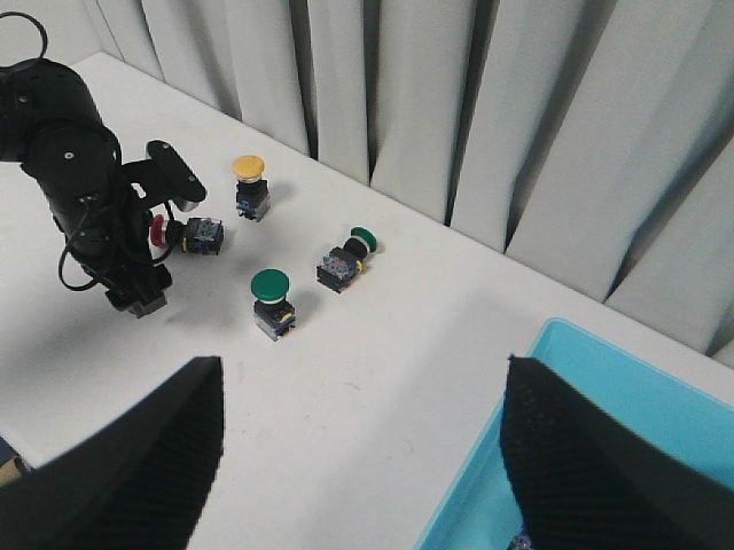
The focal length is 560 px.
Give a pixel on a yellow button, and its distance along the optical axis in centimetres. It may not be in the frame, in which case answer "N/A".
249,172, 66.1 centimetres
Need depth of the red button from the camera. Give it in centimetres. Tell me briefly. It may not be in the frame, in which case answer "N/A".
65.8 centimetres.
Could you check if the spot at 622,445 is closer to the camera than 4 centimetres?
No.
